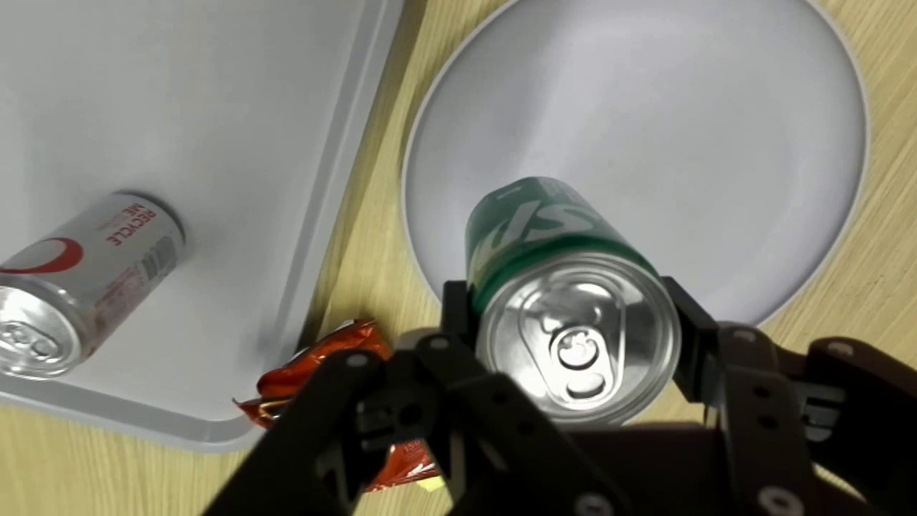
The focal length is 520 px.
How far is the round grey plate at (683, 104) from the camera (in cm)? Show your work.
Real span ≈ 26.1 cm
Edge pixels: (405, 161), (866, 161)
Apparent span = 866 - 405 = 461 px
Distance = focal length · real span / apparent span = 520 · 26.1 / 461 = 29.4 cm
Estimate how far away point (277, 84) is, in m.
0.286
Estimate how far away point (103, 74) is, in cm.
28.4
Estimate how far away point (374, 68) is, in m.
0.267
